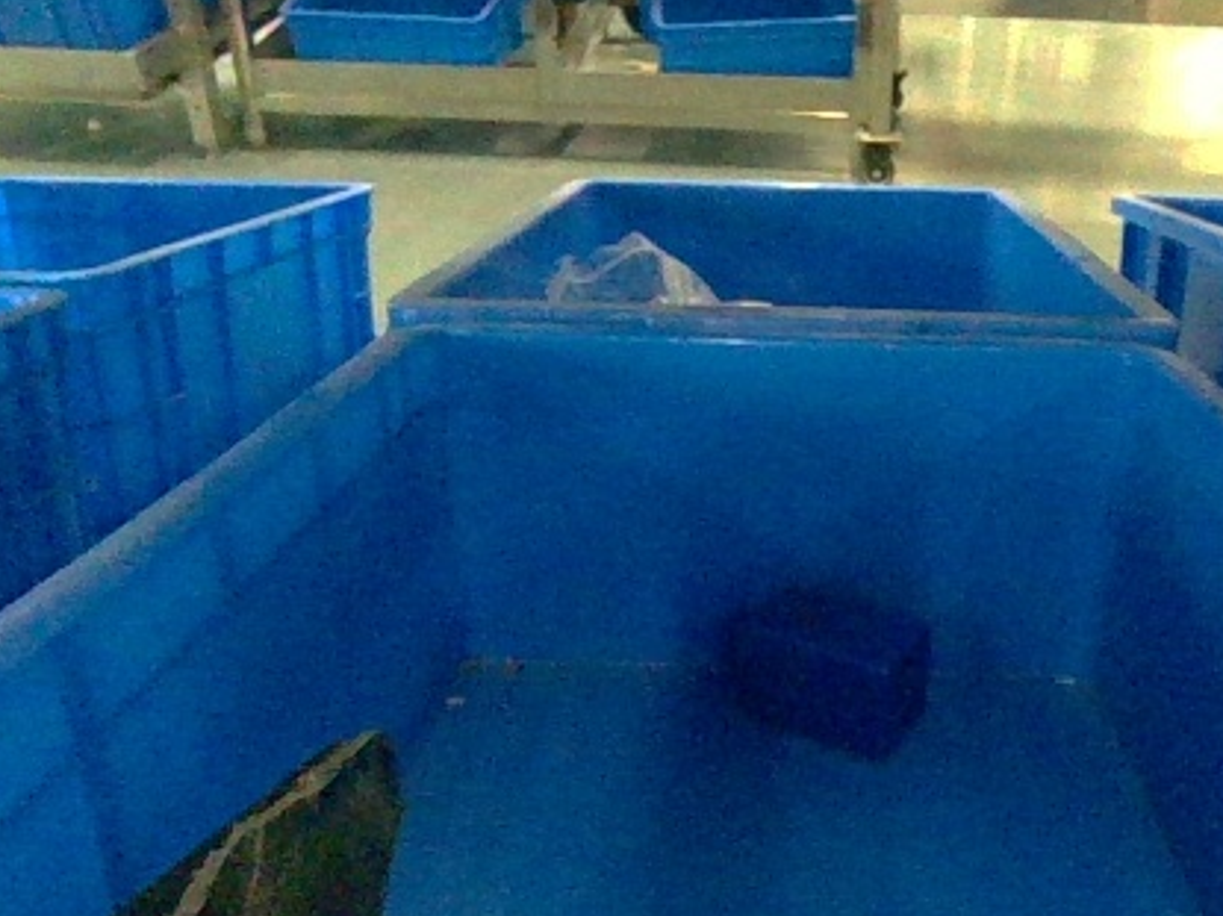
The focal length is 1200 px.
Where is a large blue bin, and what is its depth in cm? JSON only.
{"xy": [1032, 275], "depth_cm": 75.8}
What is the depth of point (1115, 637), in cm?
49.5
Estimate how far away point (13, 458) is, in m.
0.50
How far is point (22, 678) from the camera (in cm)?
23.5
